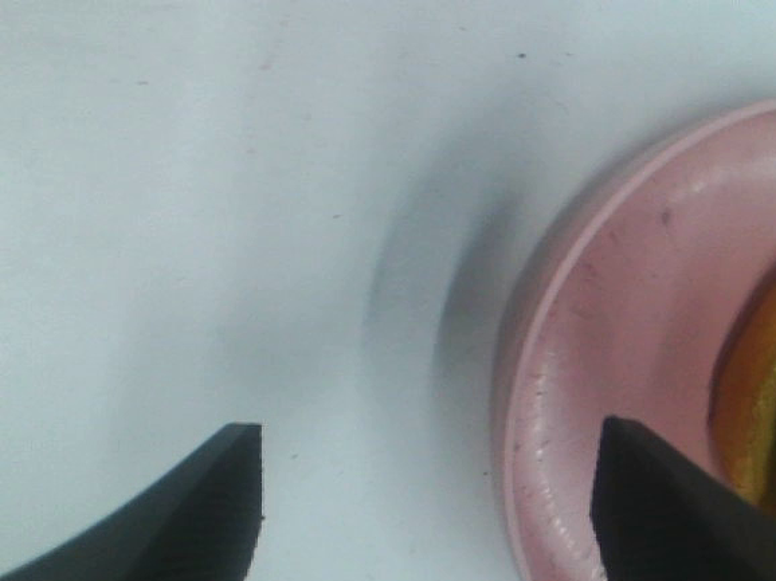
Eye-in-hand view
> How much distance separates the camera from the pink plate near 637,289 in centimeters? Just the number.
21.6
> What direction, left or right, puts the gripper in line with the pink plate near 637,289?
right
